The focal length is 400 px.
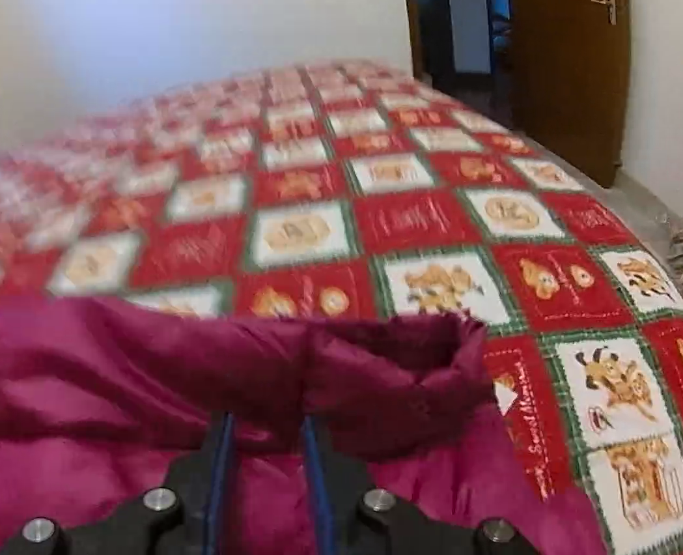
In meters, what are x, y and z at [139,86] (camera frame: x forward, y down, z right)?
(1.680, -1.007, -0.957)

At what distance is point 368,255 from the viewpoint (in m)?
0.300

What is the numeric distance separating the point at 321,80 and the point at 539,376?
0.807m

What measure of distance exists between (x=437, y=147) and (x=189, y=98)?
707mm

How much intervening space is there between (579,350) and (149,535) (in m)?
0.245

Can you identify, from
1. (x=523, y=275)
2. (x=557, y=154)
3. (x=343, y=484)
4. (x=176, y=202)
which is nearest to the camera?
(x=343, y=484)

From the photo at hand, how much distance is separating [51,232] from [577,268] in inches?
20.98

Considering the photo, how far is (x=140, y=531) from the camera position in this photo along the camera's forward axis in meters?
0.053

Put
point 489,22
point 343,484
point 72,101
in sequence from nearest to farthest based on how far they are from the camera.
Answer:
1. point 343,484
2. point 72,101
3. point 489,22

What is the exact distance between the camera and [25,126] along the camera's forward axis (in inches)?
61.27

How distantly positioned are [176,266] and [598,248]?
364mm

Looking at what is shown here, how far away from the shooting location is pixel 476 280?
0.889 ft

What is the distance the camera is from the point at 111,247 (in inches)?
13.28

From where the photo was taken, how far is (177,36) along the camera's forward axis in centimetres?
159.6

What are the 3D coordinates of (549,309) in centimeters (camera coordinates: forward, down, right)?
(24.5, 1.7, 14.2)

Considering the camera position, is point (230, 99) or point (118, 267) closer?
point (118, 267)

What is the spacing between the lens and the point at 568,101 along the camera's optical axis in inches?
72.58

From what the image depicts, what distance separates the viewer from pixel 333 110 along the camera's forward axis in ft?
2.015

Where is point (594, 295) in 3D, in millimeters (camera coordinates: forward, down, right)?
(254, 7, 189)

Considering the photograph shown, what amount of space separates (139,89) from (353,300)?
1.997 meters

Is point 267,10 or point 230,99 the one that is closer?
point 230,99

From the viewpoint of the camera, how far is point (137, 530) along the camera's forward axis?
0.054 m

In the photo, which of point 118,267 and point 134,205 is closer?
point 118,267
